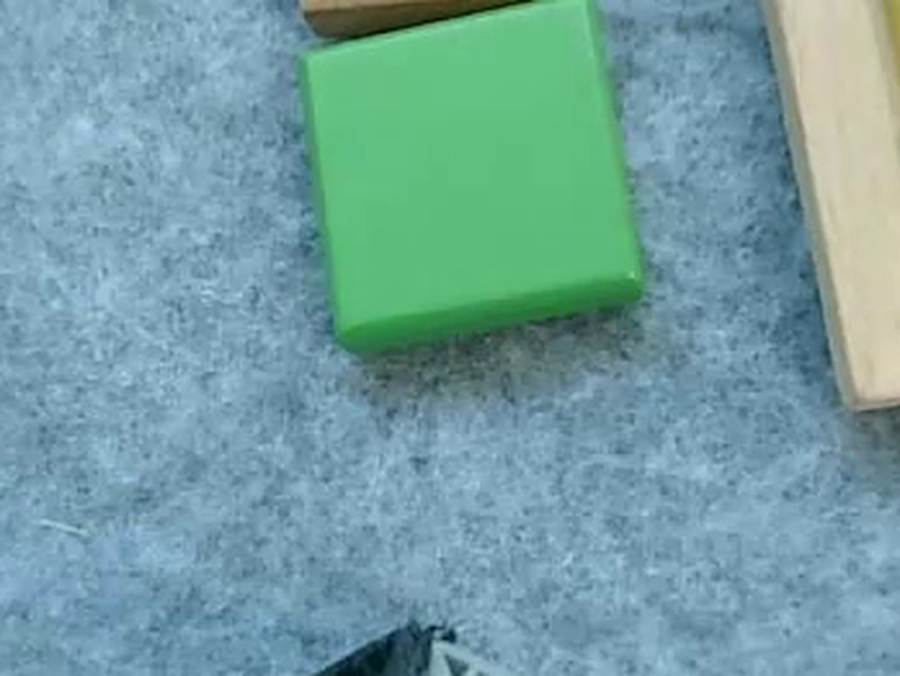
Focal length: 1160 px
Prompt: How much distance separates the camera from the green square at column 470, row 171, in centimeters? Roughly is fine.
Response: The depth is 13 centimeters.

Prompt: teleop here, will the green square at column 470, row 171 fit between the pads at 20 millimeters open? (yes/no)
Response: No

